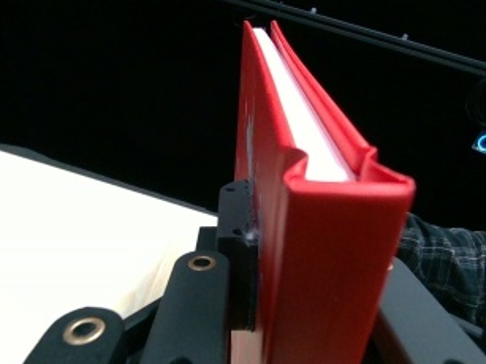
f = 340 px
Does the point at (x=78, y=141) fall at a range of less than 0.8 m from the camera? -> No.
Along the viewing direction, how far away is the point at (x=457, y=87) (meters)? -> 1.2 m.
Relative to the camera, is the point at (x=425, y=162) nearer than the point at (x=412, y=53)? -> No.
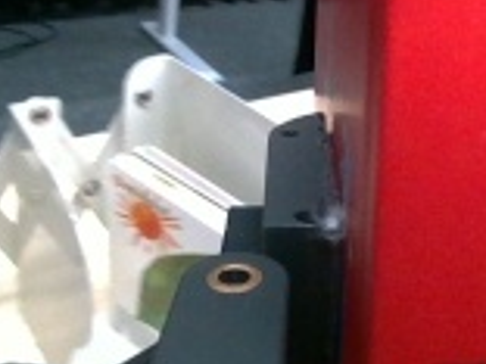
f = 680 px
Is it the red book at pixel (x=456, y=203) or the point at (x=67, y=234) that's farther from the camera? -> The point at (x=67, y=234).
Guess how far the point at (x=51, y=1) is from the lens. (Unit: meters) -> 2.5 m.
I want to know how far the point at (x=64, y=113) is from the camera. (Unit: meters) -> 1.9 m.
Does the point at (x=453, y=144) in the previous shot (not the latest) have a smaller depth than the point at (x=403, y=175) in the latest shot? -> No.
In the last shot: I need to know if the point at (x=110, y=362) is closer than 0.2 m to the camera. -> No.
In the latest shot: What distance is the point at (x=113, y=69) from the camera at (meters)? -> 2.2 m.
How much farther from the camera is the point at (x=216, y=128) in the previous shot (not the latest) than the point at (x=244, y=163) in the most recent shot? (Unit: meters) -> 1.0 m.
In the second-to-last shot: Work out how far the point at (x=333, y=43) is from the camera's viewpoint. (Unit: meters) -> 1.1 m.
